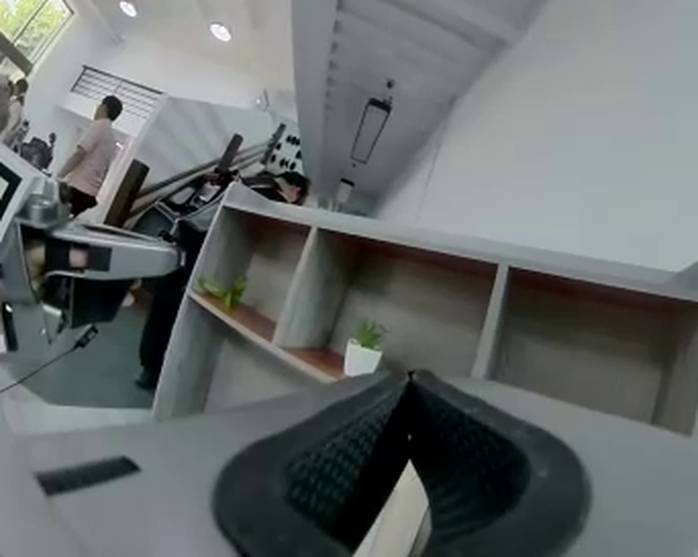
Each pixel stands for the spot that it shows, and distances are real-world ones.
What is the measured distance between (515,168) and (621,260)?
64.4 centimetres

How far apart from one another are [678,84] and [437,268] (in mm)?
650

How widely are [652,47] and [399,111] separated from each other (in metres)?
2.41

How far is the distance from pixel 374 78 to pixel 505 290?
2548 mm

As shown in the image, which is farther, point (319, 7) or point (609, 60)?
point (319, 7)

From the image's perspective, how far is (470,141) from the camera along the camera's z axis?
1528mm

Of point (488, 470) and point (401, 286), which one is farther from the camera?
point (401, 286)

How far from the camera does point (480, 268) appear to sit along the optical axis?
39.4 centimetres

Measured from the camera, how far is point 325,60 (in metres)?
2.13

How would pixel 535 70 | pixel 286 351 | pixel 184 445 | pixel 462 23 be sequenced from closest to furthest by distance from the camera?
pixel 184 445 → pixel 286 351 → pixel 535 70 → pixel 462 23

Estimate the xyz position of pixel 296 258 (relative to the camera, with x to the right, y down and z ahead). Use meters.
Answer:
(-0.118, -0.045, 0.707)

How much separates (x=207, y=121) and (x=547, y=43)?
4088 mm

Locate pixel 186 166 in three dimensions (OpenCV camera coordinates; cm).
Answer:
(-212.4, -134.8, 367.4)

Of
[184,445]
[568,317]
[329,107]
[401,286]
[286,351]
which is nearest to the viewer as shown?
[184,445]

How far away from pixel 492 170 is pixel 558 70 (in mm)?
488

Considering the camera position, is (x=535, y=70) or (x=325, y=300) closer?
(x=325, y=300)

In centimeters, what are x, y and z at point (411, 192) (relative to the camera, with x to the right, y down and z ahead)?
(53.0, -74.3, 255.6)

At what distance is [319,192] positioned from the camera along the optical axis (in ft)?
17.22

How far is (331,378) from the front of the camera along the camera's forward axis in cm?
43.7

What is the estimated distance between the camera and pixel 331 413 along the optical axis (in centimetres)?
8.6

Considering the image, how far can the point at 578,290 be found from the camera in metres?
0.33

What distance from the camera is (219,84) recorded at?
415.0 centimetres

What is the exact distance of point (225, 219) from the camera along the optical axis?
2.299 ft
